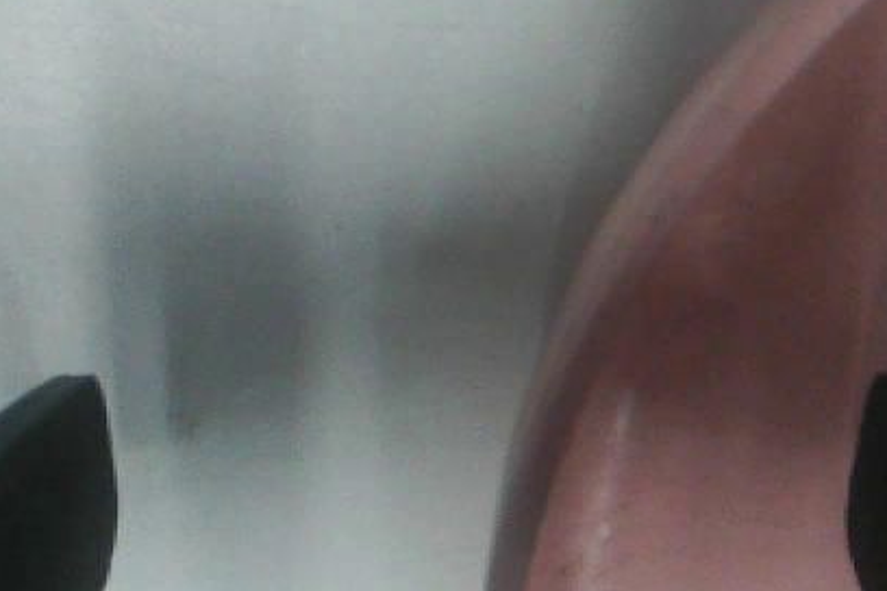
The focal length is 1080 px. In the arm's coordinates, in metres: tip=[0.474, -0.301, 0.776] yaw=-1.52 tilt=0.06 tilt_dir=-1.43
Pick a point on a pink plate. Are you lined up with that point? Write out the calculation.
Pink plate: at (653, 261)
Going straight down, the gripper lands at: (470, 385)
Error right in the picture ≈ 0.020 m
Error up in the picture ≈ 0.019 m
Picture right, in the arm's axes = (cos(yaw), sin(yaw)) = (cos(-1.52), sin(-1.52)) = (0.051, -0.999)
Picture up, in the arm's axes = (-sin(yaw), cos(yaw)) = (0.999, 0.051)
Move = error right × picture right + error up × picture up = 0.020 × (0.051, -0.999) + 0.019 × (0.999, 0.051) = (0.020, -0.019) m
New position = tip + move = (0.474, -0.301) + (0.020, -0.019) = (0.494, -0.320) m
Length of the move = √(0.020² + (-0.019)²) = 0.028 m
Lined up (within 0.02 m)? 0.028 ≥ 0.02, so no
